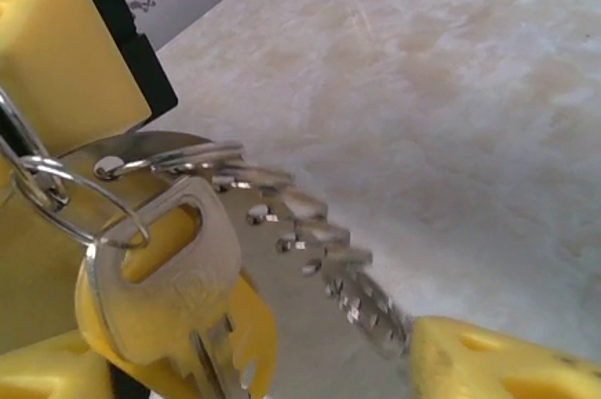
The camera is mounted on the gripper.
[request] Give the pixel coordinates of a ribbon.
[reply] not in the image
[request] Give the pixel coordinates of any keys.
[reply] <167, 270>
